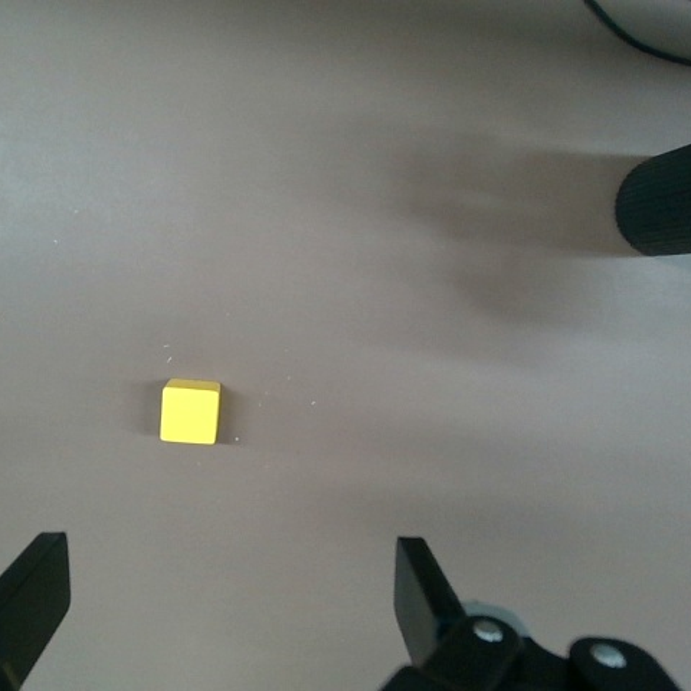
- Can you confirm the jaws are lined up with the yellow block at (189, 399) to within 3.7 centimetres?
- No
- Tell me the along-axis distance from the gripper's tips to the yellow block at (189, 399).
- Around 0.32 metres to go.
